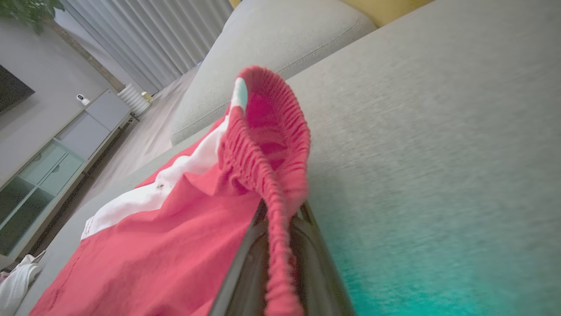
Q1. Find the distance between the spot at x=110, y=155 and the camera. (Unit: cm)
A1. About 234 cm.

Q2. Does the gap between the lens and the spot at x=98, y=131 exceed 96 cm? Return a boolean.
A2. True

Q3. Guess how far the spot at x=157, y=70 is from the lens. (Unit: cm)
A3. The spot at x=157, y=70 sits about 331 cm away.

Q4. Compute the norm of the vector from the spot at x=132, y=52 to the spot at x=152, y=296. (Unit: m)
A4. Just about 4.13 m.

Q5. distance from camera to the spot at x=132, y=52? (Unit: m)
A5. I'd say 3.12 m.

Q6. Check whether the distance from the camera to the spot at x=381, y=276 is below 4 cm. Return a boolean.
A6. False

